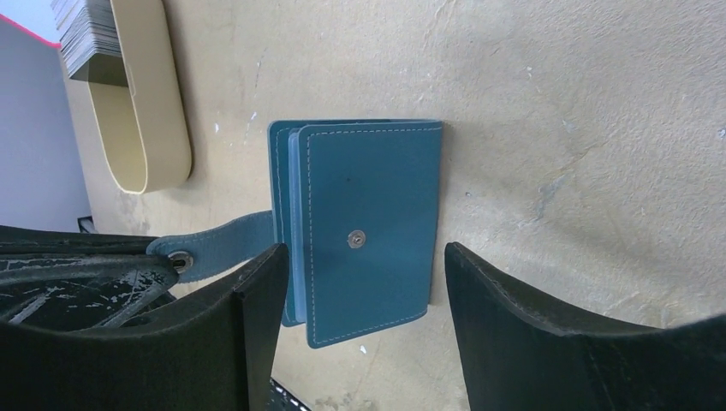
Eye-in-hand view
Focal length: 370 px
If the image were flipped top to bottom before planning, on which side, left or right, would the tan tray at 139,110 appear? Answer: left
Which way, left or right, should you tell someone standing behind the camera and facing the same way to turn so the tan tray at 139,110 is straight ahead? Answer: left
